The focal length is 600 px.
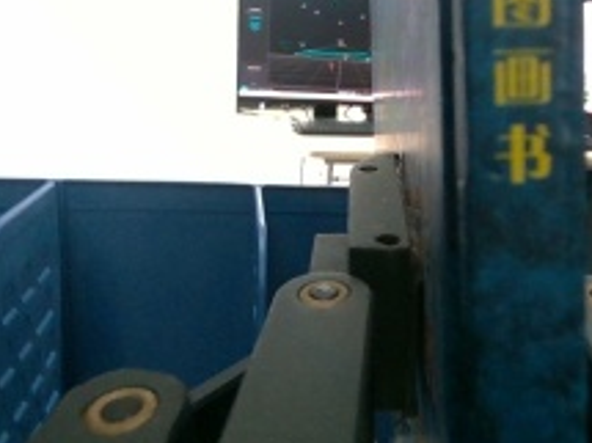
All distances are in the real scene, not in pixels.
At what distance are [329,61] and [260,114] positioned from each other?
24.8 cm

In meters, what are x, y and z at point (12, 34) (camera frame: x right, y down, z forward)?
(-0.528, -0.356, 1.219)

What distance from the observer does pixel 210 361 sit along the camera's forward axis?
29.1cm

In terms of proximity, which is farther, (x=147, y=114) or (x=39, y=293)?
(x=147, y=114)

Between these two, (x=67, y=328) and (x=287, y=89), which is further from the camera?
(x=287, y=89)

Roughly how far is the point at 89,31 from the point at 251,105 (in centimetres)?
46.8

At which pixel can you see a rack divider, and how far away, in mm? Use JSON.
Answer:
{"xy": [15, 339], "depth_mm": 219}

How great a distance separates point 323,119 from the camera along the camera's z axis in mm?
1809

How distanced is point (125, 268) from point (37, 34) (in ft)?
3.758

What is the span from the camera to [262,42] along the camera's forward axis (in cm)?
162.2

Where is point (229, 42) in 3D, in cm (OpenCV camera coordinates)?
(-16.8, -47.8, 163.2)

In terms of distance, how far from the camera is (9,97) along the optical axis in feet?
4.106

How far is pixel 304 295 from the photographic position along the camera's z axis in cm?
8.0

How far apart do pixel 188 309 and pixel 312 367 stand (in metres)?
0.224

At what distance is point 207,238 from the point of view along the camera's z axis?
0.275m

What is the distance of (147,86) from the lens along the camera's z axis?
5.001ft

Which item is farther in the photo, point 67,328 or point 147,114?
point 147,114

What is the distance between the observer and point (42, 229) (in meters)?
0.245
